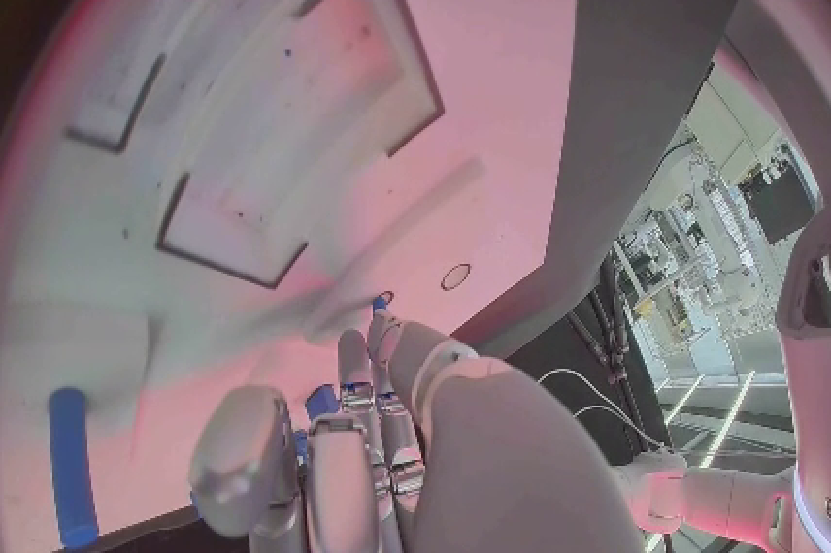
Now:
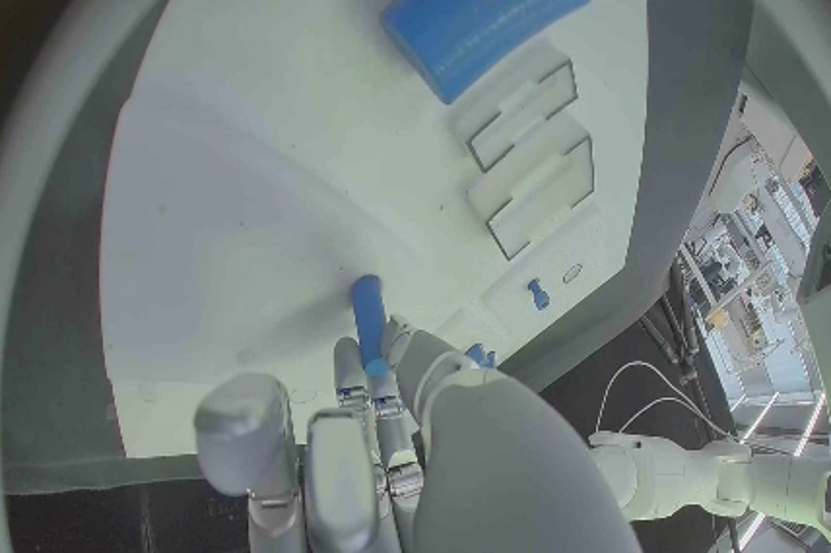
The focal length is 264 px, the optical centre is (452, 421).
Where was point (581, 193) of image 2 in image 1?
[412, 123]
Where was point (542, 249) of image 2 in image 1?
[383, 247]
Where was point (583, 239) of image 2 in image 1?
[467, 225]
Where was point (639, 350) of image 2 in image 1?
[565, 348]
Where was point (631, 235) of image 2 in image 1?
[553, 221]
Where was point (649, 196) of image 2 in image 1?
[581, 165]
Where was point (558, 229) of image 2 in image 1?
[406, 211]
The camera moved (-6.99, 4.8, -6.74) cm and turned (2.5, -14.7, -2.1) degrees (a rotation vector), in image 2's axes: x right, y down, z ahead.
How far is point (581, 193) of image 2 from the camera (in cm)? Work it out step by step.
Same point in image 1: (412, 123)
Lens distortion: too large to triangulate
Depth by eye ≈ 12.2 cm
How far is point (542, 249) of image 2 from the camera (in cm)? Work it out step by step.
Same point in image 1: (383, 247)
Lens distortion: too large to triangulate
Depth by eye ≈ 18.1 cm
